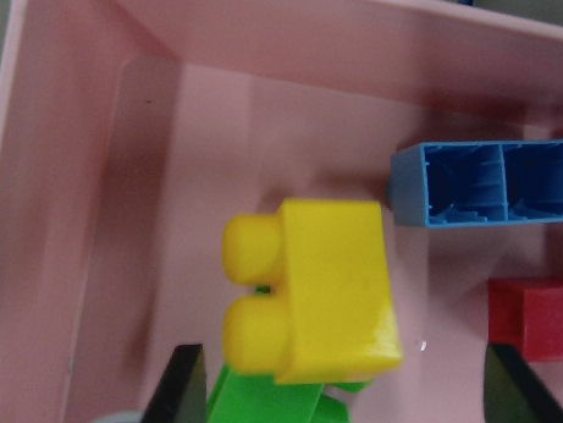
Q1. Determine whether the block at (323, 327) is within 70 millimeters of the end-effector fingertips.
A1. Yep

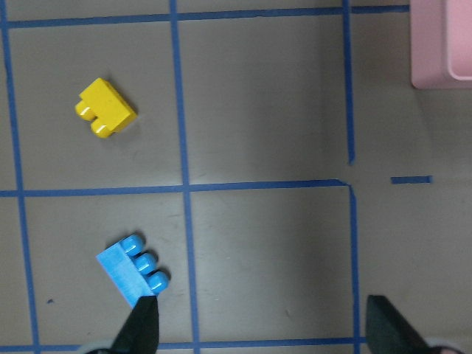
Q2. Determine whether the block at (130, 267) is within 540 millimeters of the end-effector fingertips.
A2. Yep

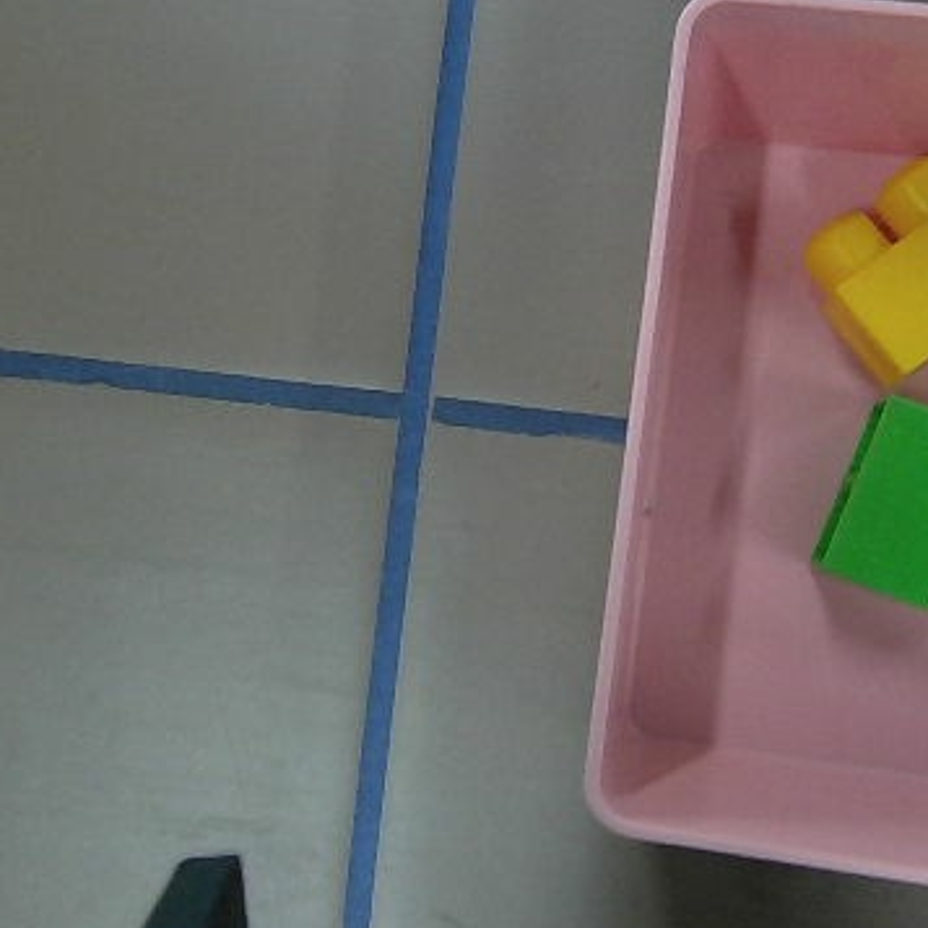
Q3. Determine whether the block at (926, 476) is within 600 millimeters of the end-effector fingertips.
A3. Yep

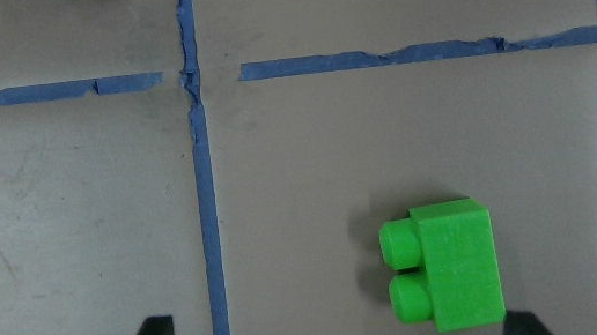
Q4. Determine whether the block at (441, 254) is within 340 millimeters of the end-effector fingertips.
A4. Yep

